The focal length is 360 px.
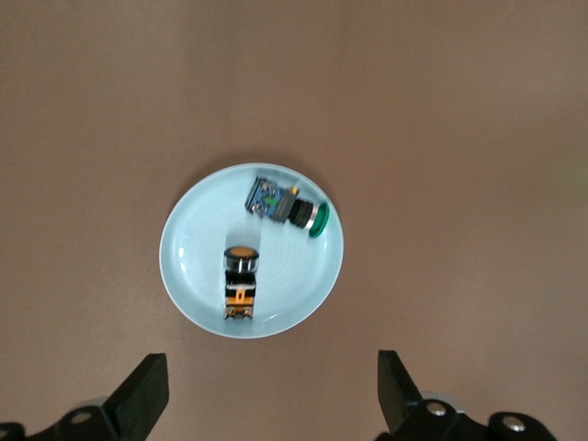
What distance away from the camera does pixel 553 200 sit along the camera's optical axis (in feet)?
1.507

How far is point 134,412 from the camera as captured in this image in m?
0.120

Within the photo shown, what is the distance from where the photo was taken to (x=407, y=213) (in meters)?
0.410

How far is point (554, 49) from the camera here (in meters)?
0.402

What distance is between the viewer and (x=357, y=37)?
0.345m

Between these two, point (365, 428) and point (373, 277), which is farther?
point (365, 428)

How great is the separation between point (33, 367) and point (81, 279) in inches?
4.14

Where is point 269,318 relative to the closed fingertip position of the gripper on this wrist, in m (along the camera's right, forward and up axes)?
(-0.020, 0.232, -0.042)

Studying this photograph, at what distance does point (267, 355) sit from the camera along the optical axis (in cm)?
41.4

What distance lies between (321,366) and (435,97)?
337 millimetres

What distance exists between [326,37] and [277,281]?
0.826ft

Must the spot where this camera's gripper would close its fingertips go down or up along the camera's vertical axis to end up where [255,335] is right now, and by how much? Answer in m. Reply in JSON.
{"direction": "down", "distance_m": 0.057}

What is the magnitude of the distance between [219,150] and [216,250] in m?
0.100

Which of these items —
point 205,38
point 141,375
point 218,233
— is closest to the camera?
point 141,375

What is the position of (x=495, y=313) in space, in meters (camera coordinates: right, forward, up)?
(0.273, 0.486, -0.123)

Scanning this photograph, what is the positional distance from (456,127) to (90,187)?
38.1 centimetres

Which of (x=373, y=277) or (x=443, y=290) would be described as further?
(x=443, y=290)

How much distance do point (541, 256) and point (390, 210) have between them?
0.810ft

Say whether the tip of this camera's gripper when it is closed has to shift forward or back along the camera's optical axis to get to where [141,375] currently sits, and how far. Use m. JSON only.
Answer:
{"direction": "back", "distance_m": 0.035}

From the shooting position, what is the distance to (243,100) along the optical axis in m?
0.334

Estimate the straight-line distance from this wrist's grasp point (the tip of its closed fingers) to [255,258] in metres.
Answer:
0.188

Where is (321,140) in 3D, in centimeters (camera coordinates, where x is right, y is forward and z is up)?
(2.5, 36.2, 8.6)

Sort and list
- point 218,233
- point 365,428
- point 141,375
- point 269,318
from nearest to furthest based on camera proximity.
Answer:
point 141,375 → point 218,233 → point 269,318 → point 365,428

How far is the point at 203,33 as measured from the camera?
31.1 cm

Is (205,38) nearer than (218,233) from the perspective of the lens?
Yes

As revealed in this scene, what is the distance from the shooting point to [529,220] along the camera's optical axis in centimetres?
45.8

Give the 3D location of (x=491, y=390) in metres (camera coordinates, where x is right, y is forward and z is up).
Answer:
(0.290, 0.524, -0.247)
